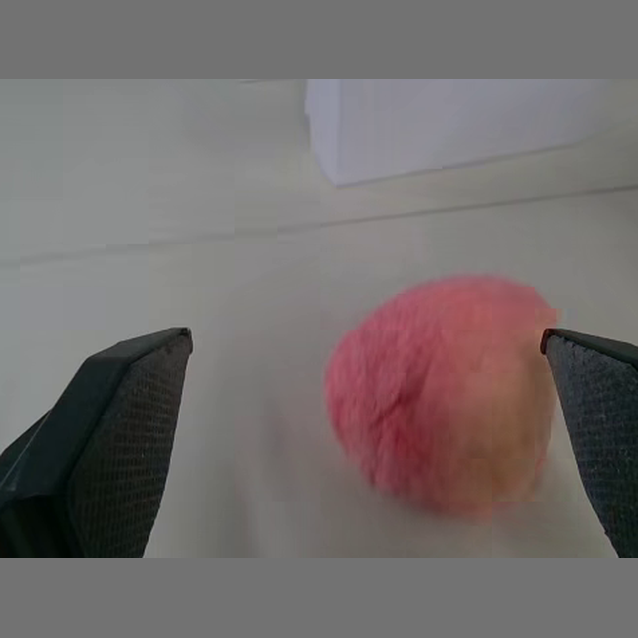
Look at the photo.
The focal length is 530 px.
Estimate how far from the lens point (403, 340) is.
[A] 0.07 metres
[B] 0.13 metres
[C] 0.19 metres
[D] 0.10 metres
B
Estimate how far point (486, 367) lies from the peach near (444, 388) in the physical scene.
0.01 metres
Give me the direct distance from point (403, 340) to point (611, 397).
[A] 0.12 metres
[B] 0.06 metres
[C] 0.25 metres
B
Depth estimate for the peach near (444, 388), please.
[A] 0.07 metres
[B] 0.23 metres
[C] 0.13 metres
C
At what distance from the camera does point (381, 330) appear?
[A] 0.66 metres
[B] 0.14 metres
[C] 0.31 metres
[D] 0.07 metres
B
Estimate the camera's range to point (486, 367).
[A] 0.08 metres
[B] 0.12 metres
B
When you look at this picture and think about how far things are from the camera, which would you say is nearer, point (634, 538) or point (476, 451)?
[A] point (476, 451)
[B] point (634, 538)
B
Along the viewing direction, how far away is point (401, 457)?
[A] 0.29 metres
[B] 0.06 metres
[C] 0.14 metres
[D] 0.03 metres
C
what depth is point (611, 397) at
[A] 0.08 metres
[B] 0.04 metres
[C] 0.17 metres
A
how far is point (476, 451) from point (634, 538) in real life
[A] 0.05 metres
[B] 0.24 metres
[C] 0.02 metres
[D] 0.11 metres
A
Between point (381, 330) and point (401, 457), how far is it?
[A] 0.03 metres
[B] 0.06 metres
A
